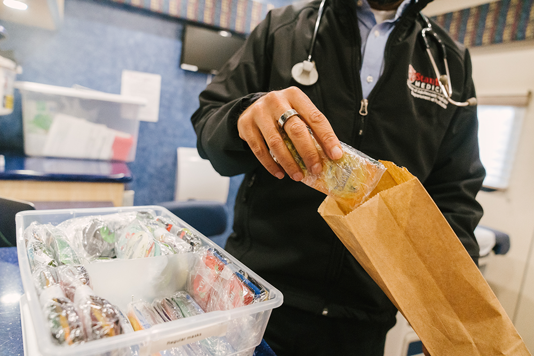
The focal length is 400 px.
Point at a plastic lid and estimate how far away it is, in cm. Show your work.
Position in the image: (78, 93)
Endpoints: (14, 85), (145, 102)
Size in pixels = √((145 - 14)² + (102 - 85)²) = 132 px
Real size ≈ 43.9 cm
Distance = focal length × real size / size in pixels = 400 × 43.9 / 132 = 133.0 cm
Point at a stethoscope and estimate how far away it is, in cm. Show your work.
Position in the image: (441, 77)
Endpoints: (419, 13), (459, 105)
Size in pixels = √((459 - 419)² + (105 - 13)²) = 100 px
Real size ≈ 18.3 cm
Distance = focal length × real size / size in pixels = 400 × 18.3 / 100 = 73.2 cm
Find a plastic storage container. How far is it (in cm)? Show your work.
Position in the image: (78, 122)
Endpoints: (23, 113), (138, 131)
Size in pixels = √((138 - 23)² + (131 - 113)²) = 116 px
Real size ≈ 40.1 cm
Distance = focal length × real size / size in pixels = 400 × 40.1 / 116 = 138.3 cm
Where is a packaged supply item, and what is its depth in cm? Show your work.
Position in the image: (342, 173)
Endpoints: (282, 137), (376, 185)
Size in pixels = √((376 - 282)² + (185 - 137)²) = 106 px
Real size ≈ 13.0 cm
Distance = focal length × real size / size in pixels = 400 × 13.0 / 106 = 49.1 cm
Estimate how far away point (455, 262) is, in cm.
48.0
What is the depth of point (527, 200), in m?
1.488
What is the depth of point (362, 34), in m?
0.733
